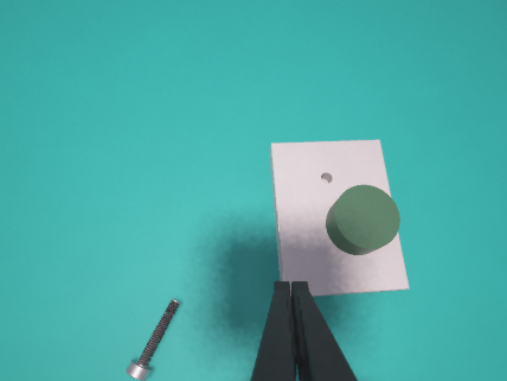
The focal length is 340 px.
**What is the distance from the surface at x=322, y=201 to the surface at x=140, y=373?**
12.6 cm.

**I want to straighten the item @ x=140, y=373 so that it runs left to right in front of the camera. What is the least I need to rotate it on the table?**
64 degrees.

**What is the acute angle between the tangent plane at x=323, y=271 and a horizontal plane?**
0 degrees.

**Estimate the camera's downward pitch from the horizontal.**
70 degrees.

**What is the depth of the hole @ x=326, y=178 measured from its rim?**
0.9 cm.

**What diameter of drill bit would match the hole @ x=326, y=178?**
0.7 cm.

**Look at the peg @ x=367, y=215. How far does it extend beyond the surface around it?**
1.9 cm.

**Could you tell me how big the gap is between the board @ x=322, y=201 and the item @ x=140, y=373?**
5.3 cm.

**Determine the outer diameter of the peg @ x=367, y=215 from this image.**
3.3 cm.

